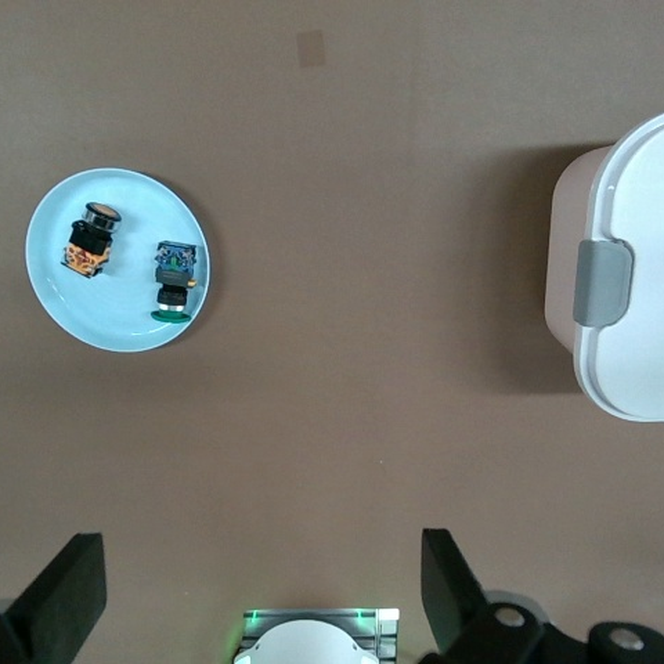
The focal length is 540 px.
Input: how far should the hand go to the side and up or down to be in front of the plate located at <118, 318>
Output: 18.3 centimeters left; 4.7 centimeters up.
Input: how far should the hand go to the side and up or down to be in front of the orange switch located at <90, 242>
Output: 19.2 centimeters left; 12.3 centimeters up.
Input: how far forward must the claw go to be level with the orange switch located at <90, 242>
Output: 36.2 centimeters.
Input: how far ahead of the gripper tips is the plate located at <118, 318> along its axis
Output: 40.7 centimeters.
